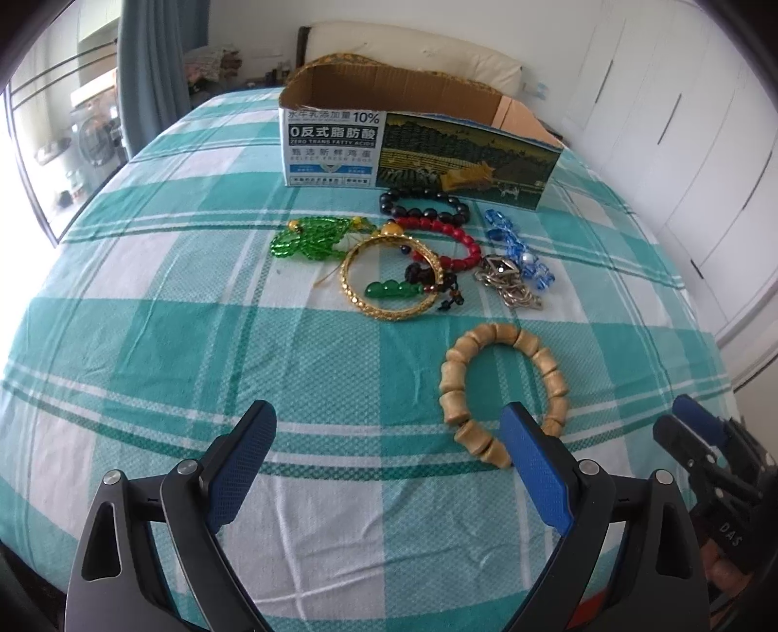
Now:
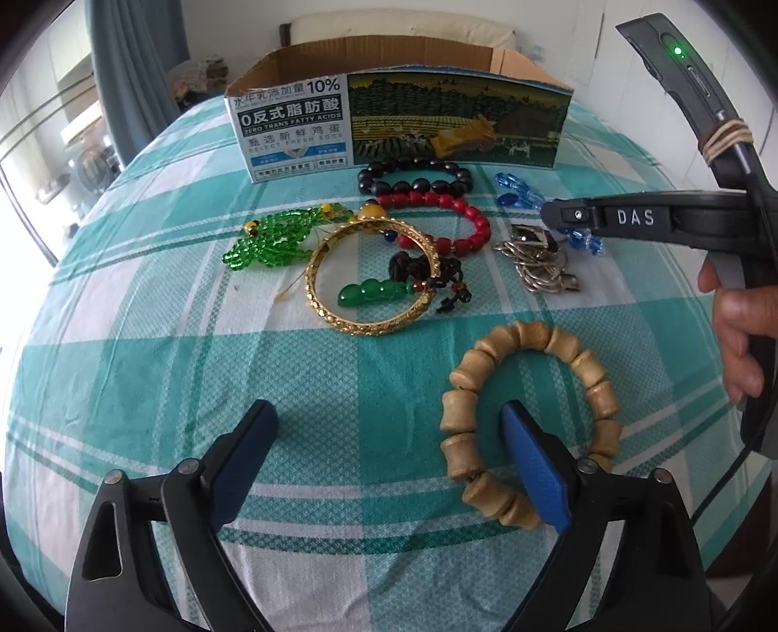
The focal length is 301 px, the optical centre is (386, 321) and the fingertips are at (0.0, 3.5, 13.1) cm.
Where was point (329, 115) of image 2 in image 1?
[365, 142]
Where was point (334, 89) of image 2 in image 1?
[374, 122]
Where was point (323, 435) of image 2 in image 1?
[352, 388]
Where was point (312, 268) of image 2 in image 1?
[346, 266]
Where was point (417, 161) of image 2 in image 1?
[427, 192]
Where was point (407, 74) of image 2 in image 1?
[434, 121]
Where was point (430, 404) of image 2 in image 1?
[431, 372]
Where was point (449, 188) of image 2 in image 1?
[451, 219]
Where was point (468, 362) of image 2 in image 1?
[461, 344]
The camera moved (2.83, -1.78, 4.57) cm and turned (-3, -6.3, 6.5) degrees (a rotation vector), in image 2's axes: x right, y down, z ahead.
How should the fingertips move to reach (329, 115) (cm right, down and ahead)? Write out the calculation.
Same point in image 1: (365, 142)
Lens distortion: too large to triangulate
Depth ≈ 17.4 cm
Right of the camera ≈ -4.0 cm
Down from the camera ≈ -14.6 cm
Offset = (right, down, depth) - fingertips = (-4.0, -14.6, 17.4) - (0.0, 3.5, 13.1) = (-4.0, -18.1, 4.3) cm
Would closing now pinch that exact spot? no
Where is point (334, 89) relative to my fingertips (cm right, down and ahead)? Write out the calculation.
Same point in image 1: (374, 122)
Lens distortion: too large to triangulate
Depth ≈ 15.7 cm
Right of the camera ≈ -3.5 cm
Down from the camera ≈ -15.8 cm
Offset = (right, down, depth) - fingertips = (-3.5, -15.8, 15.7) - (0.0, 3.5, 13.1) = (-3.5, -19.3, 2.6) cm
Would closing now pinch that exact spot? no
